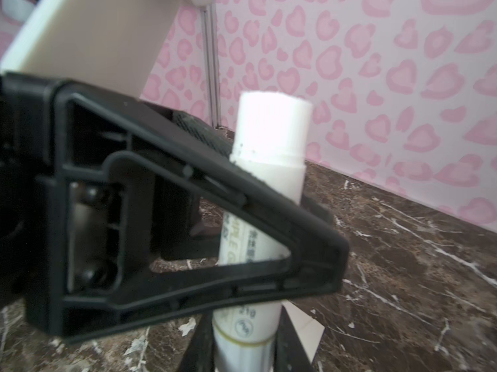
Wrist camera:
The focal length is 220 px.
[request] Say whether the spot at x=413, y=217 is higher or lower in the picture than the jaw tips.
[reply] Higher.
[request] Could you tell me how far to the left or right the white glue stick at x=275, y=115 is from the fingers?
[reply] Right by 11 mm.
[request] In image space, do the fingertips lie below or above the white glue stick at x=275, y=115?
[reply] Below.
